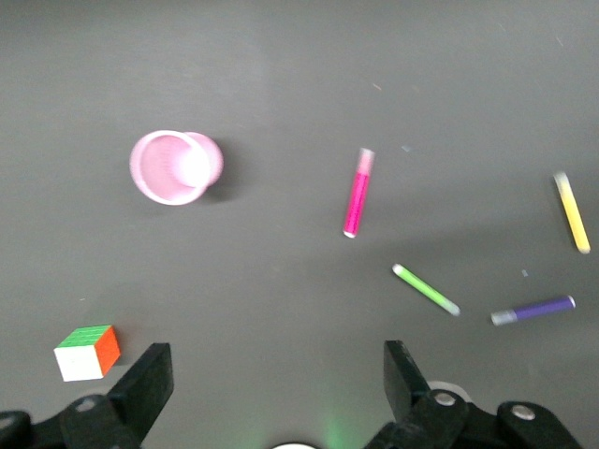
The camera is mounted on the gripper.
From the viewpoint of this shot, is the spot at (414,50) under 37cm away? no
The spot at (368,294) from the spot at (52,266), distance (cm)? roughly 50.8cm
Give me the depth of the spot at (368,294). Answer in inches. roughly 23.3in
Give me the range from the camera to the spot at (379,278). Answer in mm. roughly 584mm
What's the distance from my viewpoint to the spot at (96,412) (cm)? roughly 10.1cm
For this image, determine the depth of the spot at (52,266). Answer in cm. roughly 57.4cm
